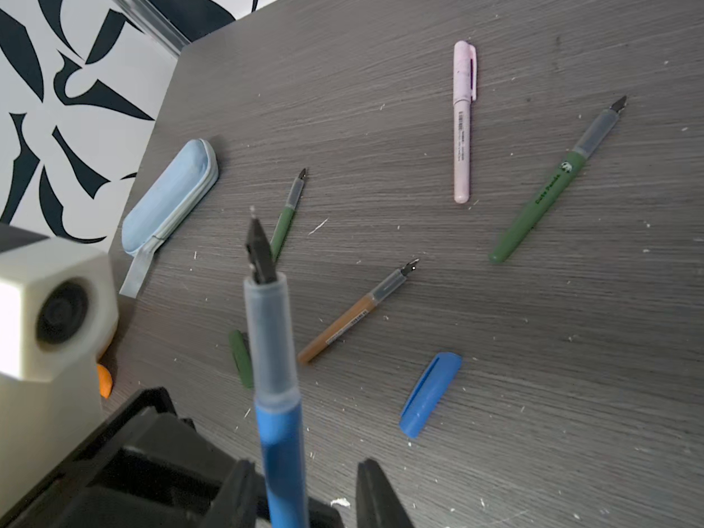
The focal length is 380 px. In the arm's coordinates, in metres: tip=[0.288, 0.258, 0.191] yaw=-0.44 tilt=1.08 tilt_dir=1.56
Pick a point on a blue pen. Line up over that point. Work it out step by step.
Blue pen: at (277, 397)
Spot straight below the gripper: (314, 476)
Error right in the image: about 0.004 m
Error up in the image: about 0.015 m
Image right, in the arm's axes = (cos(yaw), sin(yaw)) = (cos(-0.44), sin(-0.44)) = (0.905, -0.426)
Image up, in the arm's axes = (-sin(yaw), cos(yaw)) = (0.426, 0.905)
Move = error right * image right + error up * image up = 0.004 * (0.905, -0.426) + 0.015 * (0.426, 0.905) = (0.010, 0.012) m
New position = tip + move = (0.288, 0.258) + (0.010, 0.012) = (0.298, 0.270) m
Distance to move = sqrt(0.010^2 + 0.012^2) = 0.016 m
Lined up before the move (within 0.02 m)? 0.016 < 0.02, so yes
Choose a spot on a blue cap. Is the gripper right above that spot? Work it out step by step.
Blue cap: at (438, 376)
Spot straight below the gripper: (314, 476)
Error right in the image: about -0.024 m, after correcting for the viewing angle (in raw pixels, the point is right of the landing spot)
Error up in the image: about 0.052 m
Image right, in the arm's axes = (cos(yaw), sin(yaw)) = (cos(-0.44), sin(-0.44)) = (0.905, -0.426)
Image up, in the arm's axes = (-sin(yaw), cos(yaw)) = (0.426, 0.905)
Move = error right * image right + error up * image up = -0.024 * (0.905, -0.426) + 0.052 * (0.426, 0.905) = (0.000, 0.057) m
New position = tip + move = (0.288, 0.258) + (0.000, 0.057) = (0.288, 0.315) m
Distance to move = sqrt(0.000^2 + 0.057^2) = 0.057 m
Lined up (within 0.02 m)? 0.057 >= 0.02, so no
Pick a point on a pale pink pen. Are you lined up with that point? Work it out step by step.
Pale pink pen: at (464, 77)
Spot straight below the gripper: (314, 476)
Error right in the image: about 0.032 m
Error up in the image: about 0.266 m
Image right, in the arm's axes = (cos(yaw), sin(yaw)) = (cos(-0.44), sin(-0.44)) = (0.905, -0.426)
Image up, in the arm's axes = (-sin(yaw), cos(yaw)) = (0.426, 0.905)
Move = error right * image right + error up * image up = 0.032 * (0.905, -0.426) + 0.266 * (0.426, 0.905) = (0.142, 0.227) m
New position = tip + move = (0.288, 0.258) + (0.142, 0.227) = (0.430, 0.485) m
Distance to move = sqrt(0.142^2 + 0.227^2) = 0.268 m
Lined up (within 0.02 m)? 0.268 >= 0.02, so no
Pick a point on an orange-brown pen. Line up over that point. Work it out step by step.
Orange-brown pen: at (397, 278)
Spot straight below the gripper: (314, 476)
Error right in the image: about -0.047 m, after correcting for the viewing angle (in raw pixels, the point is right of the landing spot)
Error up in the image: about 0.123 m
Image right, in the arm's axes = (cos(yaw), sin(yaw)) = (cos(-0.44), sin(-0.44)) = (0.905, -0.426)
Image up, in the arm's axes = (-sin(yaw), cos(yaw)) = (0.426, 0.905)
Move = error right * image right + error up * image up = -0.047 * (0.905, -0.426) + 0.123 * (0.426, 0.905) = (0.010, 0.131) m
New position = tip + move = (0.288, 0.258) + (0.010, 0.131) = (0.298, 0.389) m
Distance to move = sqrt(0.010^2 + 0.131^2) = 0.131 m
Lined up before the move (within 0.02 m)? 0.131 >= 0.02, so no
